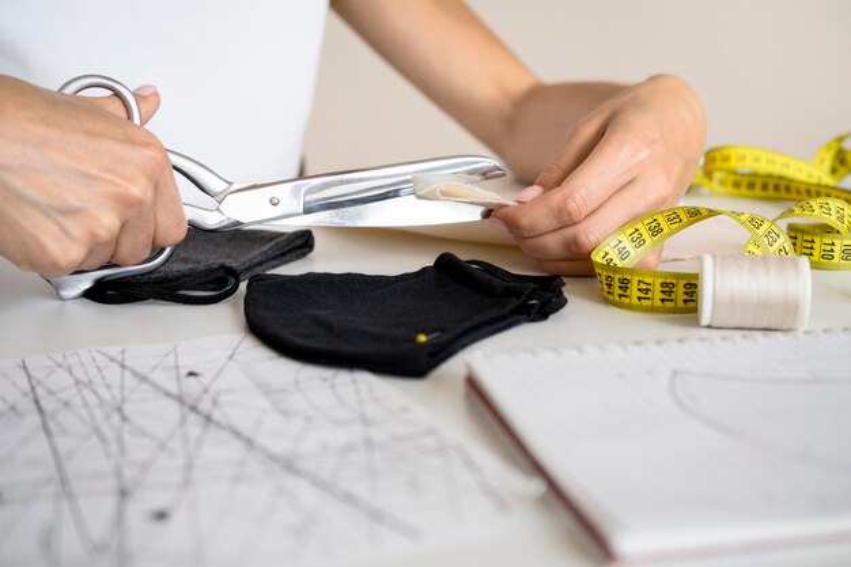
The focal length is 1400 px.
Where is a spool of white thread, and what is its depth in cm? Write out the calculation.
Position in the image: (755, 291)
Edges: (700, 291), (810, 293)
Span in pixels = √((810 - 700)² + (293 - 291)²) = 110 px
True span ≈ 5.3 cm
Distance from the camera = focal length × true span / span in pixels = 1400 × 5.3 / 110 = 67.5 cm
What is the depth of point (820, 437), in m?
0.554
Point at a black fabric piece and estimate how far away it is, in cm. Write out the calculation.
Position in the image: (394, 313)
Edges: (248, 324), (566, 299)
Span in pixels = √((566 - 248)² + (324 - 299)²) = 319 px
True span ≈ 15.5 cm
Distance from the camera = focal length × true span / span in pixels = 1400 × 15.5 / 319 = 68.0 cm
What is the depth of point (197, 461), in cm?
55.2
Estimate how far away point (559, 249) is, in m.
0.770
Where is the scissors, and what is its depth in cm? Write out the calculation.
Position in the image: (291, 197)
Edges: (46, 279), (503, 173)
Span in pixels = √((503 - 46)² + (279 - 173)²) = 469 px
True span ≈ 25.2 cm
Distance from the camera = focal length × true span / span in pixels = 1400 × 25.2 / 469 = 75.2 cm
